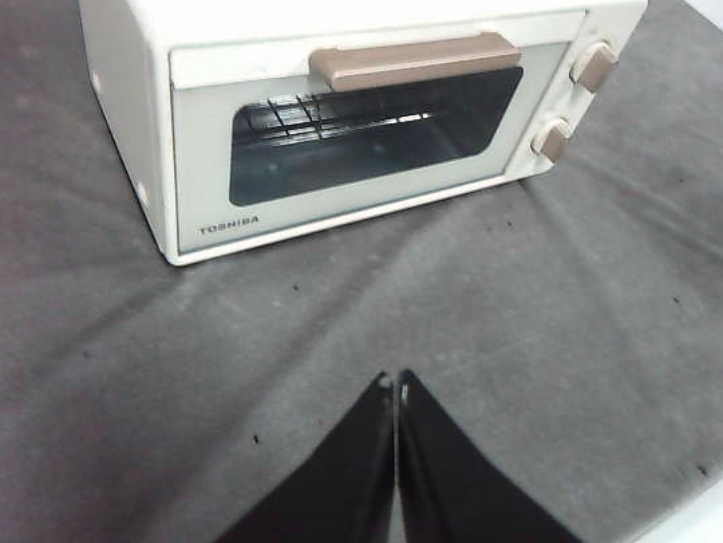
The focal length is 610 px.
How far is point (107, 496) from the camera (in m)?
0.338
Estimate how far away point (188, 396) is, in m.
0.385
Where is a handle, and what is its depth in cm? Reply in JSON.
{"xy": [355, 69], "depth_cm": 33.2}
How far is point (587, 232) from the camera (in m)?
0.582
